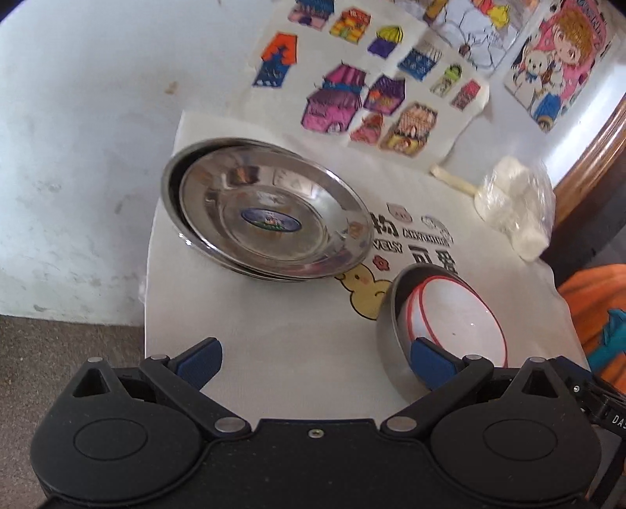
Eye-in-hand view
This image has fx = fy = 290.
Prompt: Quick one: depth of the steel bowl at [391, 352]?
[a] 4 inches [b] 12 inches [c] 21 inches [d] 7 inches
Response: [d] 7 inches

Prompt: Is the spot at [428, 65] more distant from the camera than 22 inches?
[a] No [b] Yes
Response: [a] No

Prompt: How do the spot at [464, 69] and the spot at [517, 219] compare, which is closer to the camera?
[a] the spot at [464, 69] [b] the spot at [517, 219]
Response: [a] the spot at [464, 69]

Prompt: Tell me the distance from the viewpoint to the spot at [322, 94].
[a] 25 inches [b] 84 inches [c] 46 inches [d] 14 inches
Response: [d] 14 inches

Prompt: Give the depth of the spot at [192, 89] relative to the camera.
[a] 11 inches [b] 7 inches [c] 4 inches [d] 20 inches
Response: [a] 11 inches

Prompt: Does the spot at [429, 179] sit beyond the 50 inches mark from the camera?
[a] No [b] Yes
Response: [a] No

Prompt: Please report the distance between the lens and the spot at [163, 128].
[a] 32 inches [b] 13 inches [c] 20 inches [d] 52 inches
Response: [b] 13 inches

Prompt: The spot at [192, 89] and the steel bowl at [391, 352]: distance?
[a] 9 inches [b] 14 inches
Response: [b] 14 inches

